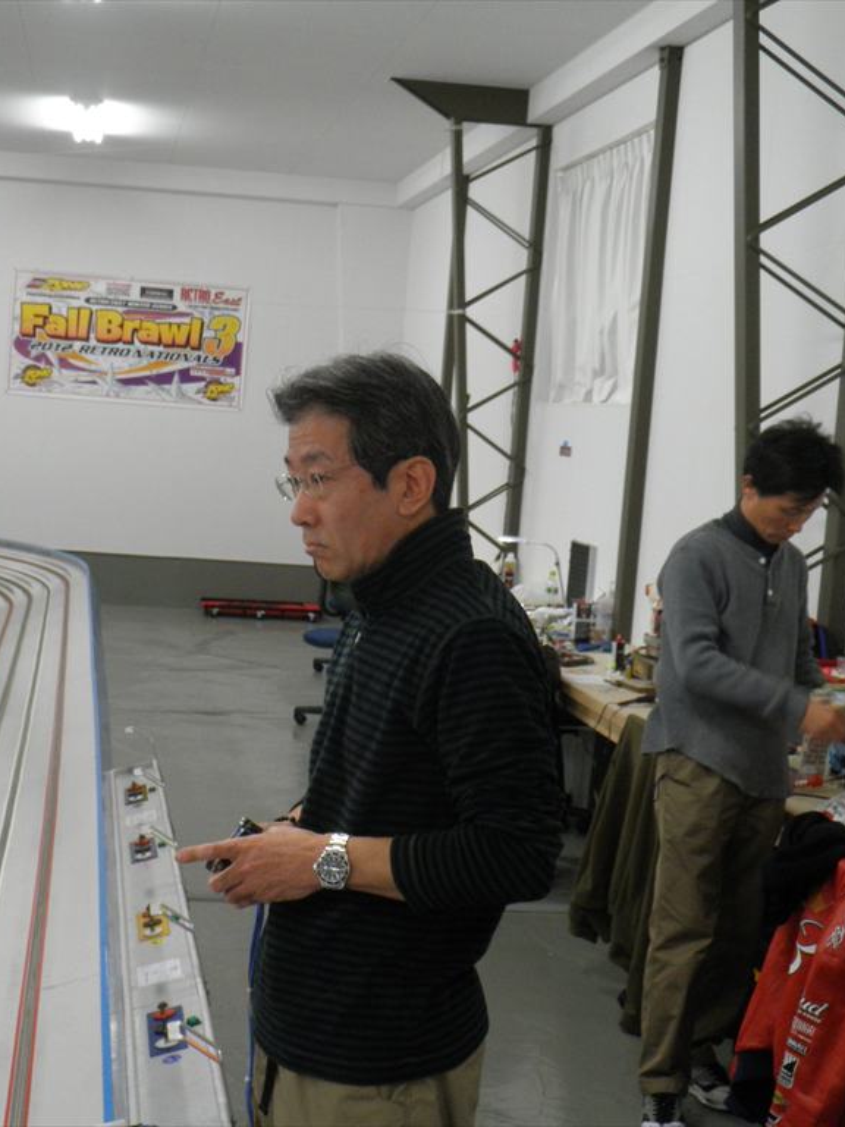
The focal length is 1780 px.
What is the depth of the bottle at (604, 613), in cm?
702.9
